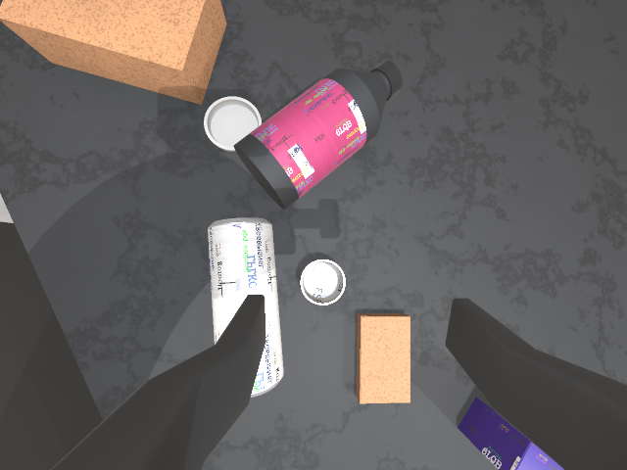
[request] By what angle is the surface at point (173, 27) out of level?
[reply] 0 deg.
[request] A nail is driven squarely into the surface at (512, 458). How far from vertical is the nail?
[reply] 90 deg.
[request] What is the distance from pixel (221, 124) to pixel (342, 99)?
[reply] 12.5 centimeters.
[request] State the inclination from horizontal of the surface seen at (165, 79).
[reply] 90 deg.
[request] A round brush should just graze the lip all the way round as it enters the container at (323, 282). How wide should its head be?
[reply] 3.7 centimeters.
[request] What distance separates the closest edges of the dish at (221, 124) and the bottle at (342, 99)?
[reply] 1.3 centimeters.
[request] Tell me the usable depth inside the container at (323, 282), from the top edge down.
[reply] 1.7 centimeters.
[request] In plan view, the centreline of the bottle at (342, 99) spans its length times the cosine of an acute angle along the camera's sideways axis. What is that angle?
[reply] 41 deg.
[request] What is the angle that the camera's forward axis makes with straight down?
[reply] 7 deg.
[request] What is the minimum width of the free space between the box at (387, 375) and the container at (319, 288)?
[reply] 2.7 centimeters.
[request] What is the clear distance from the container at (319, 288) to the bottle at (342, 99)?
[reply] 5.3 centimeters.
